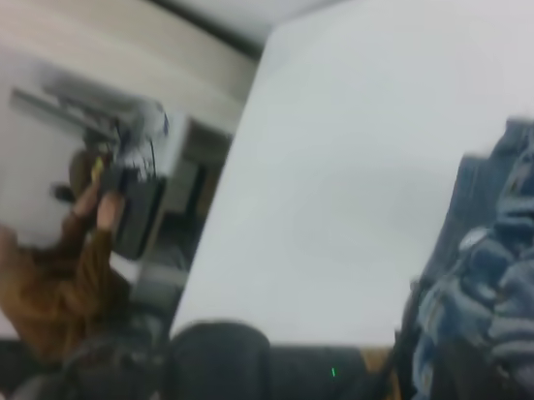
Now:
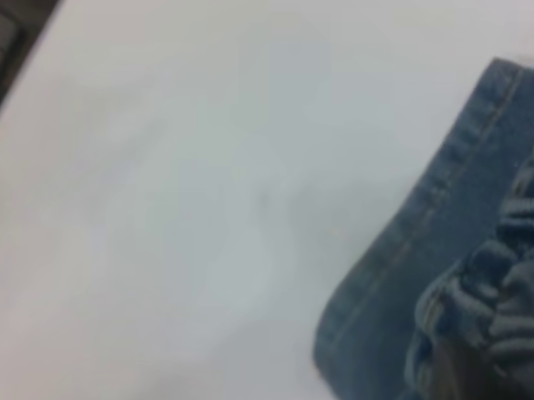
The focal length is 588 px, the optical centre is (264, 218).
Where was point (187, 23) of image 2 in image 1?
[312, 154]
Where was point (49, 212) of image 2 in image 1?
[245, 297]
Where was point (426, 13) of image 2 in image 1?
[449, 123]
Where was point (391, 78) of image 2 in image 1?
[433, 169]
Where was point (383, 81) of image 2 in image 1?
[429, 171]
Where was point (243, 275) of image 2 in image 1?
[366, 311]
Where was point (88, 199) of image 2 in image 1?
[267, 283]
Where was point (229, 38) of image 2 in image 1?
[338, 159]
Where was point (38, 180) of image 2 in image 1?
[234, 277]
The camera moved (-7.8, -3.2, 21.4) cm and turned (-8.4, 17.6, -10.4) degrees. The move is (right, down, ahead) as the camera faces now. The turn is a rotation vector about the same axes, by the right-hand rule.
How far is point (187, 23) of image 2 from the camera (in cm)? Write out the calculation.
Match in image 1: (312, 154)
Lens distortion: small
With the camera's turn undone = (312, 154) rotated by (8.4, -17.6, 10.4) degrees = (148, 56)
Parallax in x = 148 - 187 = -39 px
Pixels from centre = 148 - 264 = -116 px
Depth = (focal length * move right - pixels from centre * move ahead) / parallax = (588 * (-7.8) - (-116) * 21.4) / (-39) = (-4586.4 - (-2482.4)) / (-39) = -2104 / (-39) = 53.9 cm
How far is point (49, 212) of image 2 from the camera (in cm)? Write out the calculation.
Match in image 1: (245, 297)
Lens distortion: small
With the camera's turn undone = (245, 297) rotated by (8.4, -17.6, 10.4) degrees = (51, 190)
Parallax in y = 190 - 212 = -22 px
Pixels from centre = 190 - 218 = -28 px
Depth = (focal length * move down - pixels from centre * move ahead) / parallax = (588 * (-3.2) - (-28) * 21.4) / (-22) = (-1881.6 - (-599.2)) / (-22) = -1282.4 / (-22) = 58.3 cm
